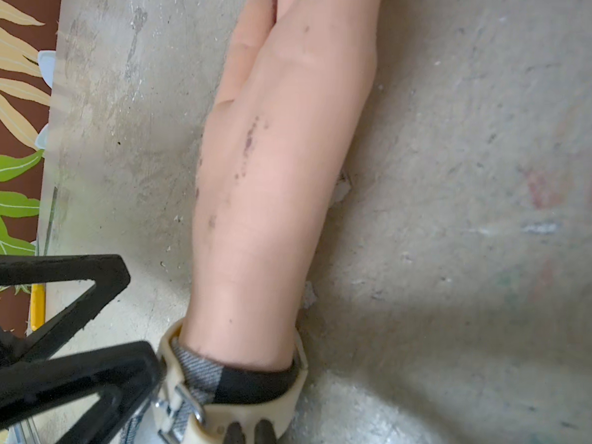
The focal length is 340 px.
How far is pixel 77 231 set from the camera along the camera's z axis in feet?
1.170

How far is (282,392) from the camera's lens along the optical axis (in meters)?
0.107

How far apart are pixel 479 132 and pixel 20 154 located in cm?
67.8

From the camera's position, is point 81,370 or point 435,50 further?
point 435,50

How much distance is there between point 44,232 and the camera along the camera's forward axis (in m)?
0.461

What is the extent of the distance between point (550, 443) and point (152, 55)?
30.2 cm

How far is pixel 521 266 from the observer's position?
9.7cm

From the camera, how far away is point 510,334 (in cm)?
9.6

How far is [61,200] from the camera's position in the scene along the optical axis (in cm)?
41.6

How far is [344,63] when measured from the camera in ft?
0.321

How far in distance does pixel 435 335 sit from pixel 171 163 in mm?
188

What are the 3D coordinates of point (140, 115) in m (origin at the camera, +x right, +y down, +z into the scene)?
(-0.130, -0.082, 0.268)

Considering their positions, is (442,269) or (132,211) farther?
(132,211)

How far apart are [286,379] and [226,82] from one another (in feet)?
0.370

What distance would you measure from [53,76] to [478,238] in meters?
0.649

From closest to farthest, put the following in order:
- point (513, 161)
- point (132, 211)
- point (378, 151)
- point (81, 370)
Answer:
point (81, 370) < point (513, 161) < point (378, 151) < point (132, 211)

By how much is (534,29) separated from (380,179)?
5.1 cm

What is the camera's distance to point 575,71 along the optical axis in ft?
0.316

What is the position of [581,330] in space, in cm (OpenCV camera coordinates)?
(6.5, 2.4, 8.8)

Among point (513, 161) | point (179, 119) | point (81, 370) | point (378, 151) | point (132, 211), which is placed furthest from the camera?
point (132, 211)

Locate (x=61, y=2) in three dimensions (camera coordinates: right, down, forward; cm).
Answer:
(-42.1, -36.6, 57.0)

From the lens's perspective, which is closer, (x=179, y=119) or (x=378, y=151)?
(x=378, y=151)

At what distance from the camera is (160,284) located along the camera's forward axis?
217 millimetres
